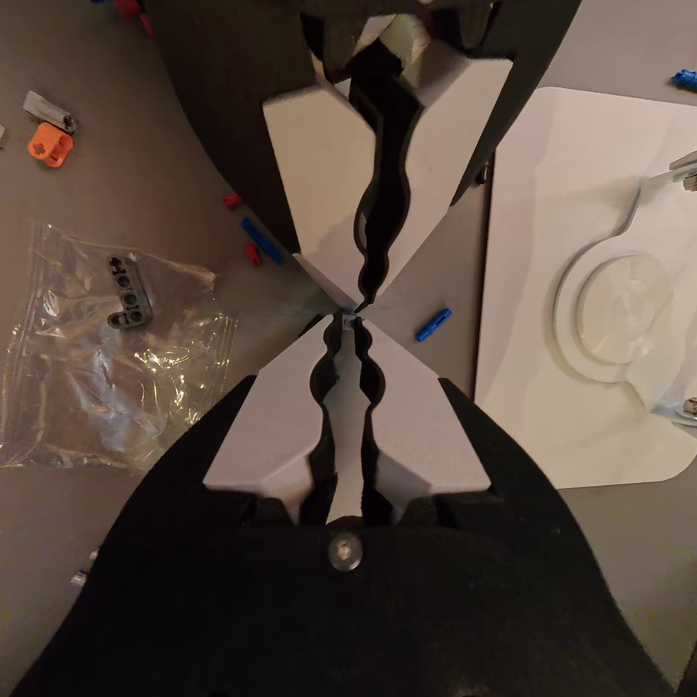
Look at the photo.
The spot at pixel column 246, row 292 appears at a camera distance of 14.9 centimeters.
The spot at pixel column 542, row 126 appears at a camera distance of 15.5 centimeters.
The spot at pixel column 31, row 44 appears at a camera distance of 12.2 centimeters.
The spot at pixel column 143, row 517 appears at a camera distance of 5.7 centimeters.
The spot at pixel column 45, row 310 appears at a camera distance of 13.6 centimeters.
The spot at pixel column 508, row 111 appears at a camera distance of 8.1 centimeters.
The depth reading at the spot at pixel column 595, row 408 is 18.4 centimeters.
